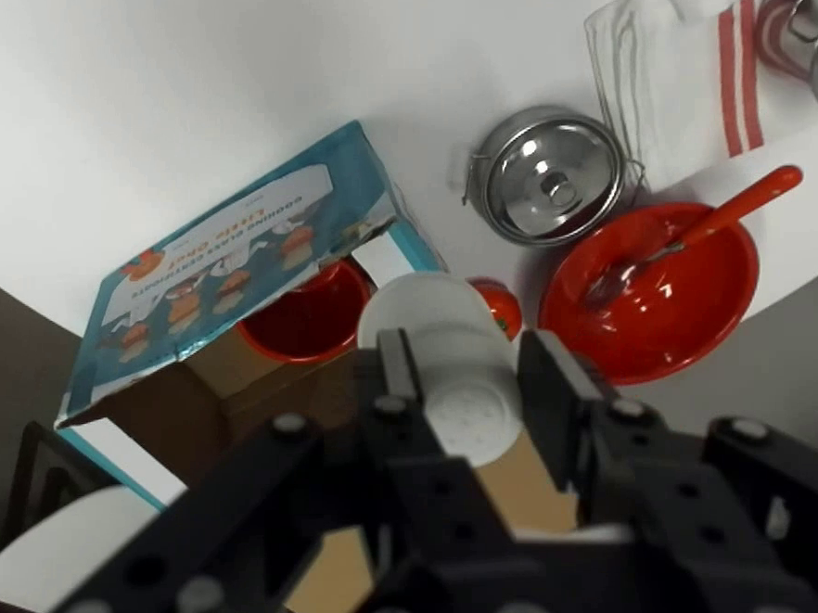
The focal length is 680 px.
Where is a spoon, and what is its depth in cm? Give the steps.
Location: (749, 200)
Opposite edges: (582, 303), (795, 167)
Apparent size = √((795 − 582)² + (303 − 167)²) = 253 px
True size ≈ 16.7 cm
Distance from the camera = focal length × true size / apparent size = 680 × 16.7 / 253 = 44.9 cm
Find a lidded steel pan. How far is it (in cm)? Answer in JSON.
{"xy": [552, 183], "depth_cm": 46.8}
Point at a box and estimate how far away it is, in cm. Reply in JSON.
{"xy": [218, 261], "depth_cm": 43.5}
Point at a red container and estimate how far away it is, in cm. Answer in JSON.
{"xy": [315, 317], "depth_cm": 53.2}
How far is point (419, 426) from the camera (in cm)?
12.2
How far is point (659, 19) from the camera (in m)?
0.440
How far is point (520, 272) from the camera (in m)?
0.552
